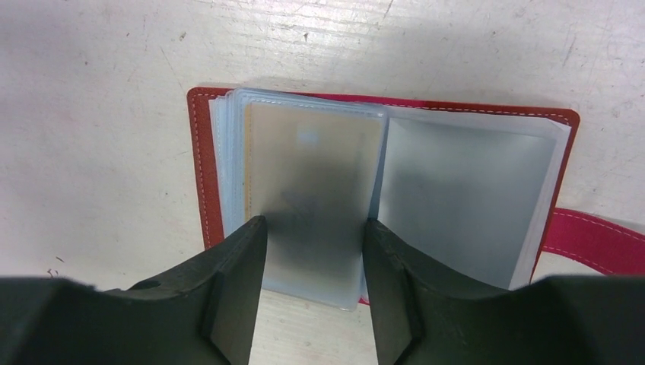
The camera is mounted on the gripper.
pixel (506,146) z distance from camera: 12.6 cm.
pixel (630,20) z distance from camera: 11.5 cm.
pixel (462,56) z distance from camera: 12.8 cm.
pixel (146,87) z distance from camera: 15.4 cm.
